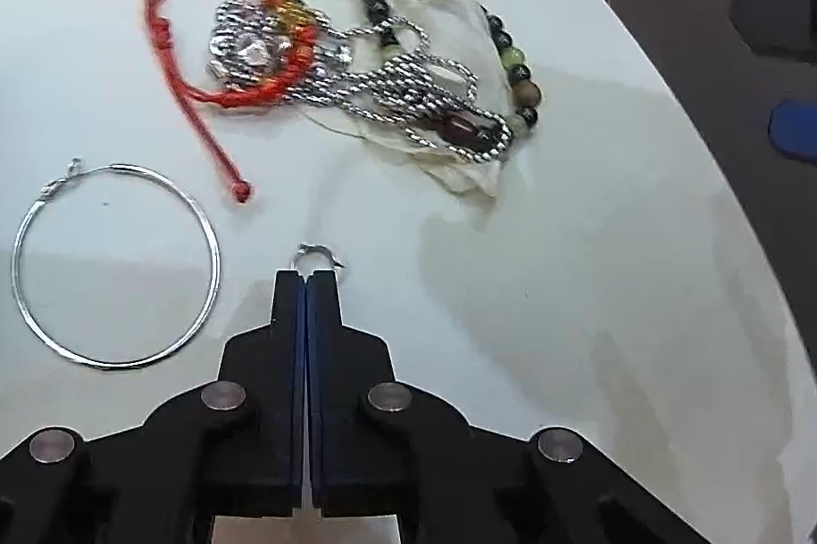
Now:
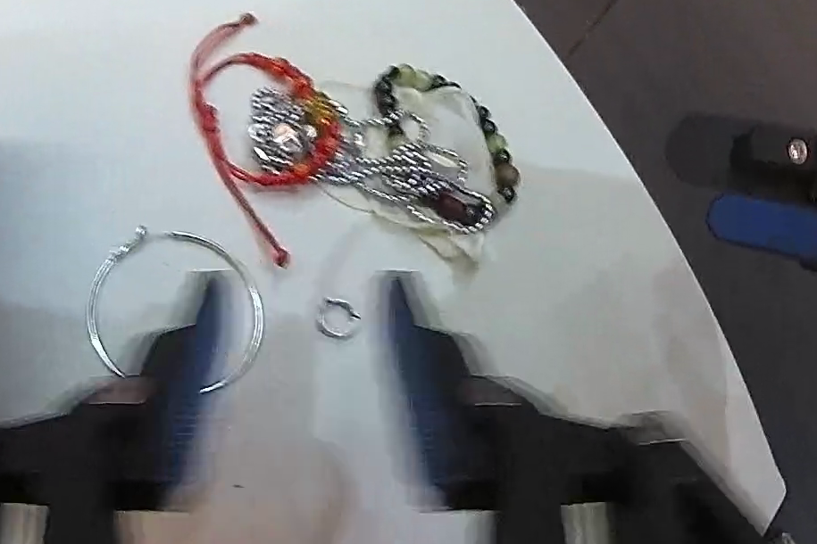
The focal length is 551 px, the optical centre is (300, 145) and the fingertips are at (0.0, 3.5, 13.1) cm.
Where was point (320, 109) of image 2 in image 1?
[295, 15]
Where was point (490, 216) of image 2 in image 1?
[508, 140]
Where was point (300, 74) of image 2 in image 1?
out of view
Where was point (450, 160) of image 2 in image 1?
[456, 73]
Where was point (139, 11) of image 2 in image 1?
out of view
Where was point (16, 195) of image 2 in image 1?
out of view
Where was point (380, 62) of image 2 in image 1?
out of view
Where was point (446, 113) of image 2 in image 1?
[449, 21]
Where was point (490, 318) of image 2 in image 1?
[513, 261]
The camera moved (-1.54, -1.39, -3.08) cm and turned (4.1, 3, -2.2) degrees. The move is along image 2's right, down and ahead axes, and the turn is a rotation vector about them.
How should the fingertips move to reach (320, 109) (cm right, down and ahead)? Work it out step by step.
Match in image 1: (295, 15)
Lens distortion: small
Without the rotation = (295, 15) rotated by (-4.1, -3, 2.2) degrees = (271, 55)
Disparity in y = 55 − 109 = -54 px
Pixels from centre = 55 − 145 = -90 px
Depth = (focal length × move down − pixels from centre × move ahead) / disparity = (551 × (-1.39) − (-90) × (-3.08)) / (-54) = (-765.89 − 277.2) / (-54) = -1043.09 / (-54) = 19.3 cm
Right of the camera = (x − centre x) × depth / focal length = (320 − 300) × 19.3 / 551 = 0.7 cm
Down from the camera = (y − centre y) × depth / focal length = (109 − 145) × 19.3 / 551 = -1.3 cm
From the fingertips = (right, down, depth) − fingertips = (0.7, -1.3, 19.3) − (0.0, 3.5, 13.1) = (0.7, -4.8, 6.2) cm
If I closed now, would that point be between the fingertips? no
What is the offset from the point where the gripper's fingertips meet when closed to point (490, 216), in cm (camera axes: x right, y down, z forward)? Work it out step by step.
Match in image 1: (508, 140)
Lens distortion: too large to triangulate
Estimated depth ≈ 18.7 cm
Right of the camera ≈ 6.8 cm
Down from the camera ≈ 2.5 cm
From the fingertips = (right, down, depth) − fingertips = (6.8, 2.5, 18.7) − (0.0, 3.5, 13.1) = (6.8, -1.0, 5.6) cm
If I closed now, would that point be between the fingertips? no
